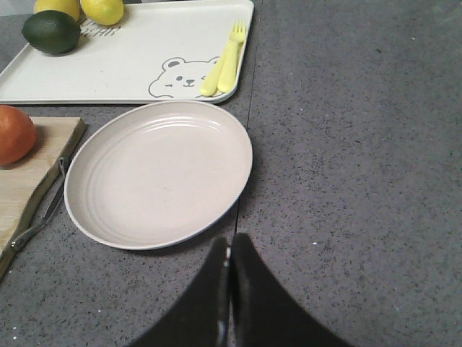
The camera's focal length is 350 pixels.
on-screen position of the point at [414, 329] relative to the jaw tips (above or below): below
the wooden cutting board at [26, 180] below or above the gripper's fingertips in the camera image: above
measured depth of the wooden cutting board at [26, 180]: 400 millimeters
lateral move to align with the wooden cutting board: left 231 millimeters
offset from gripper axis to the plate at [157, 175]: left 84 millimeters / down 78 millimeters
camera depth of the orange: 398 millimeters
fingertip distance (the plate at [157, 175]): 290 millimeters
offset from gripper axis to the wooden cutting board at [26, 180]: left 231 millimeters / down 85 millimeters
